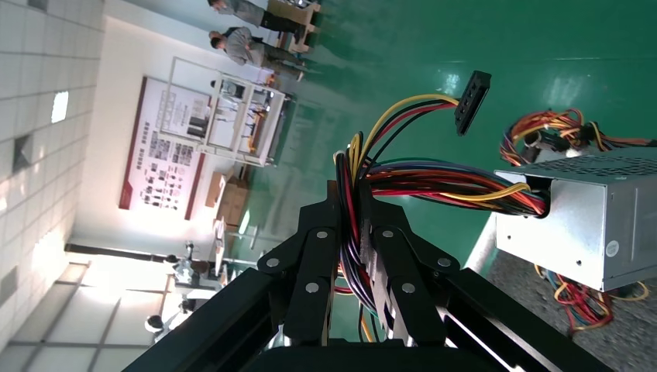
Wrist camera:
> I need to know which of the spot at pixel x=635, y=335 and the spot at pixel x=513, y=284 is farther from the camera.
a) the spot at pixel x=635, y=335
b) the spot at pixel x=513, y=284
b
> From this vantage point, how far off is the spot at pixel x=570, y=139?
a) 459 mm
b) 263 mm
a
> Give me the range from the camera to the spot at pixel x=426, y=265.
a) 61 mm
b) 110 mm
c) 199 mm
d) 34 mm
b
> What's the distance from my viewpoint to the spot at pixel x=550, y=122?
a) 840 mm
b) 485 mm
b
